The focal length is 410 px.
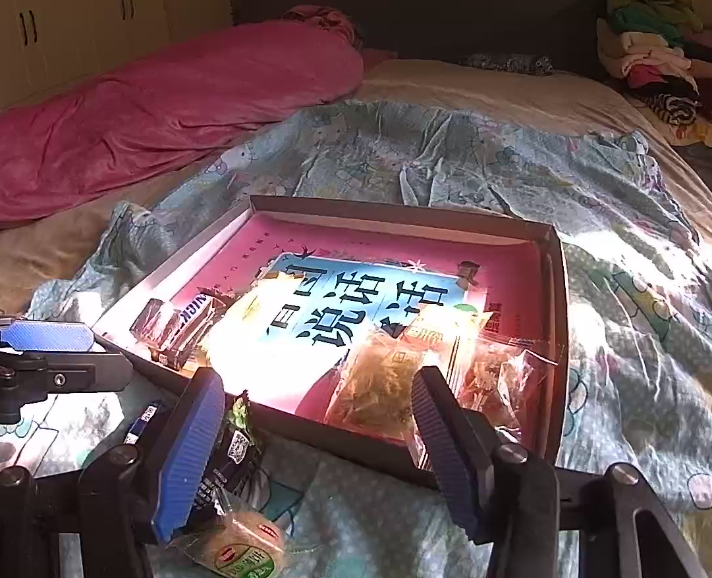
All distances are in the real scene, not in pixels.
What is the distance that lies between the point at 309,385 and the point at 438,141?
18.11 inches

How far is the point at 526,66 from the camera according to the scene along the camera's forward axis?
140.7 centimetres

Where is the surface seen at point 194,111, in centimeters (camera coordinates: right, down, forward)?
(-30.4, -33.9, 67.6)

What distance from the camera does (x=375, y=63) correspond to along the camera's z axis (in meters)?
1.602

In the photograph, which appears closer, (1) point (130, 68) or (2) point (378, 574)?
(2) point (378, 574)

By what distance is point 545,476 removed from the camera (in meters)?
0.069

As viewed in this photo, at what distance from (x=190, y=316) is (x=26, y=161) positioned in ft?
1.854

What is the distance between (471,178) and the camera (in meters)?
0.499

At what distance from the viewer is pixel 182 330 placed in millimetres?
257

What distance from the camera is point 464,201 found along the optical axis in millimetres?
438

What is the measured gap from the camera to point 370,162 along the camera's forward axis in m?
0.532

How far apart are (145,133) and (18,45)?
1.921 metres

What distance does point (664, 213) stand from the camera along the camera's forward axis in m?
0.382

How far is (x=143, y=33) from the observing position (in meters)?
2.104

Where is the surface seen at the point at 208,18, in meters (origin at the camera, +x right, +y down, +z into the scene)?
(-0.968, -1.840, 2.160)

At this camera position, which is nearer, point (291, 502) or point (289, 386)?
point (291, 502)

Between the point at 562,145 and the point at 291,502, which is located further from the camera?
the point at 562,145

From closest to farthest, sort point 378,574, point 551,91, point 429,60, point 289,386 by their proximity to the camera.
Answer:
point 378,574 → point 289,386 → point 551,91 → point 429,60

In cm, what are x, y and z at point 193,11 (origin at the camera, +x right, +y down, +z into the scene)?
(-108.7, -192.6, 215.2)

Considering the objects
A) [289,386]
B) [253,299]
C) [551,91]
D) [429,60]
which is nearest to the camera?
[289,386]

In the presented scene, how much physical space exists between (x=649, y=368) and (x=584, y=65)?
186.3 centimetres

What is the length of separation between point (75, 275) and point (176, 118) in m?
0.415

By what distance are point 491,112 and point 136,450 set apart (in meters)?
0.882
